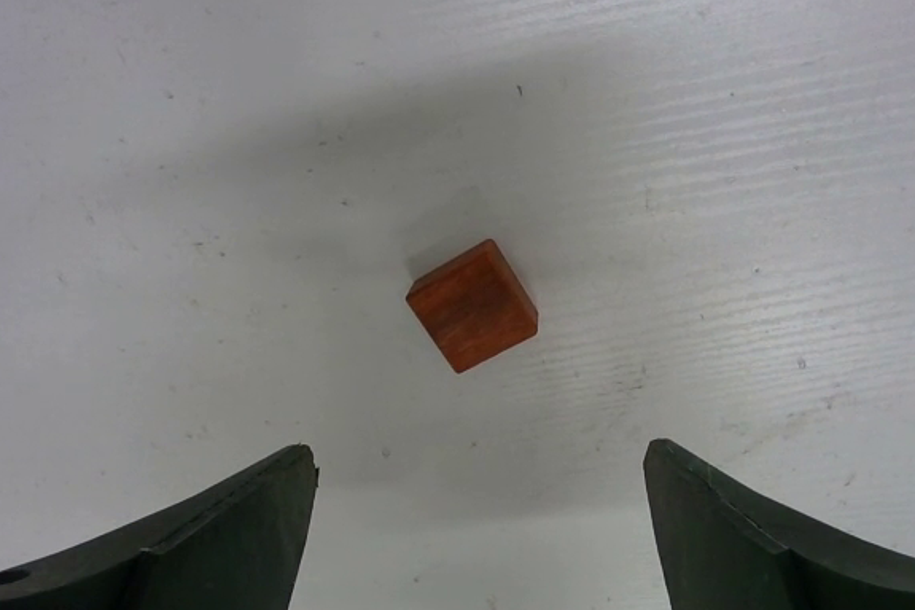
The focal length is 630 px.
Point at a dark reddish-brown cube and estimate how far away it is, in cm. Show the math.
Position in the image: (471, 305)
Edge pixels: (429, 334), (519, 282)
Size in the image = √((519 - 429)² + (334 - 282)²) = 104 px
Physical size ≈ 3.1 cm
Distance = focal length × physical size / size in the image = 630 × 3.1 / 104 = 18.8 cm
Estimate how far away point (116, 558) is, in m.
0.08
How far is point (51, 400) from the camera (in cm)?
22.9
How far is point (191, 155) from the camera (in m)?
0.18
